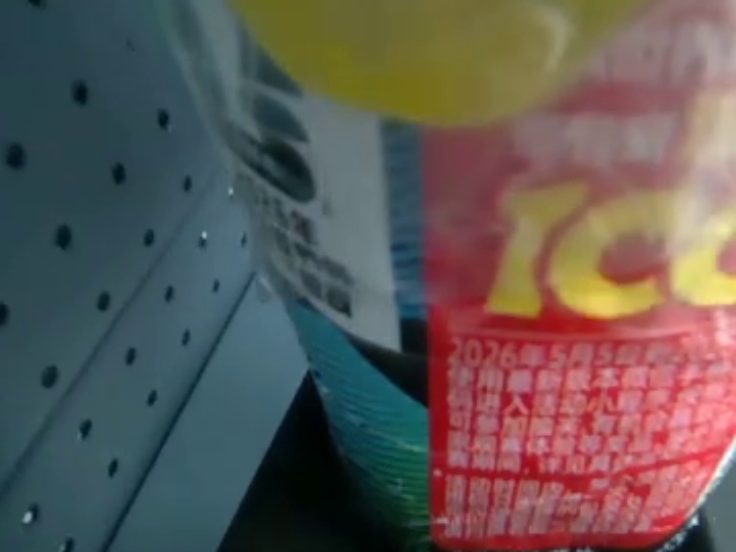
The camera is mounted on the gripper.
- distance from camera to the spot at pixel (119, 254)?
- roughly 0.186 meters
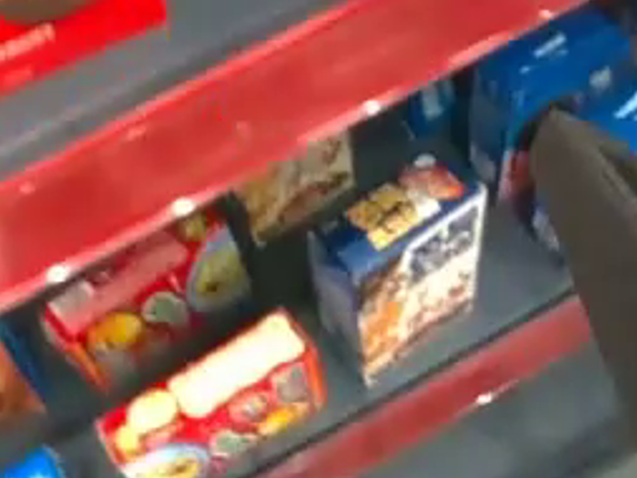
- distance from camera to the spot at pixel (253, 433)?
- roughly 0.563 meters
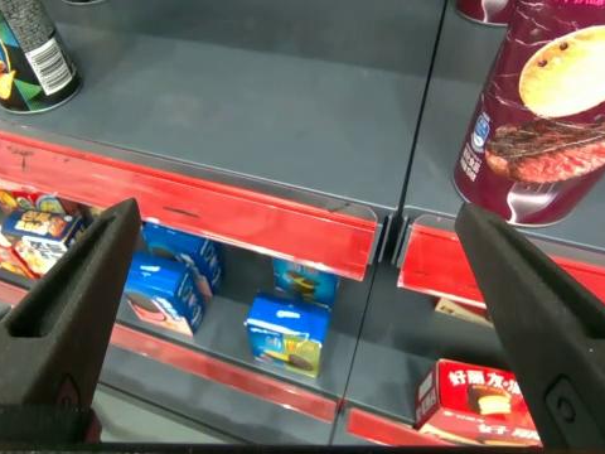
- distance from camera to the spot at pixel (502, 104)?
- roughly 0.193 meters
